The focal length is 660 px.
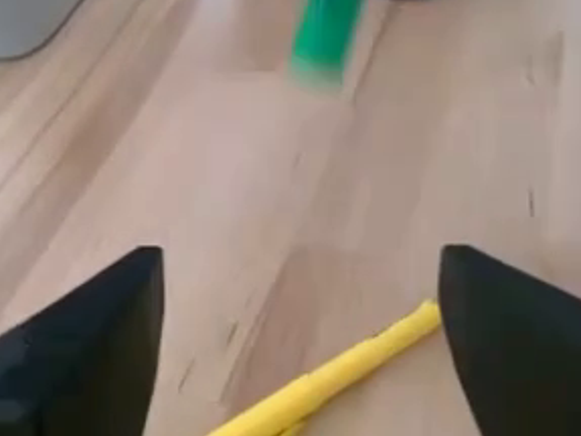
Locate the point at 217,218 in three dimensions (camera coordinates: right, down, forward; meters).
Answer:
(-0.032, 0.000, 0.289)

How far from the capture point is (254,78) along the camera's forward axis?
34.8 cm

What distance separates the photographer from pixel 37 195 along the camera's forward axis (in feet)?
1.041

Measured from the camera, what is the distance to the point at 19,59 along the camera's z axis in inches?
15.87

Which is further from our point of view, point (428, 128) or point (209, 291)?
point (428, 128)

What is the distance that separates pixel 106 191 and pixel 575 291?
206 millimetres

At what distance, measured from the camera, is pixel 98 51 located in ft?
1.286

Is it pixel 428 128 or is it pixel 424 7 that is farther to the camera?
pixel 424 7

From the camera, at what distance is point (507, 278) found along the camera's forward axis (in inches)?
3.65

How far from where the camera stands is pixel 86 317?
7.9cm

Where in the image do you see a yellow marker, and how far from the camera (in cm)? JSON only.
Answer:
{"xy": [292, 402], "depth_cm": 21.8}

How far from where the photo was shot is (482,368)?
3.72 inches

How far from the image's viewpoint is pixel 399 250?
262 millimetres

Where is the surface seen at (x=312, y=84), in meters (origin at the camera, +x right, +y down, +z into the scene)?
(0.011, -0.069, 0.337)

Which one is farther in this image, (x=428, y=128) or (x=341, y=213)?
(x=428, y=128)

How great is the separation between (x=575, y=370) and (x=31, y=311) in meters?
0.244

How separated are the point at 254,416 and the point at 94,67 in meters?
0.250

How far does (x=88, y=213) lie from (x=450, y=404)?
0.180m
